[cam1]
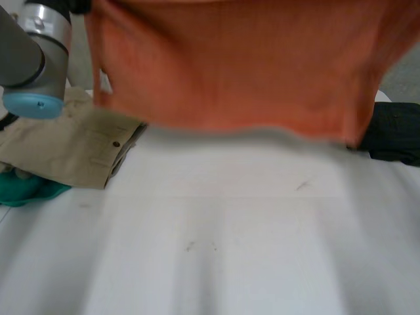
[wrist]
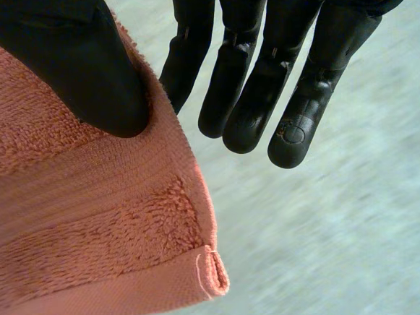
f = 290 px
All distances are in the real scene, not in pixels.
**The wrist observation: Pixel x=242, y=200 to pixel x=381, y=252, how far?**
0.287 m

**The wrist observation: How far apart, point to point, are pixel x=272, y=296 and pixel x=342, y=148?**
0.306 m

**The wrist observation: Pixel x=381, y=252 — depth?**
0.547 m

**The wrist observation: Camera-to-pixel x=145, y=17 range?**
0.533 m

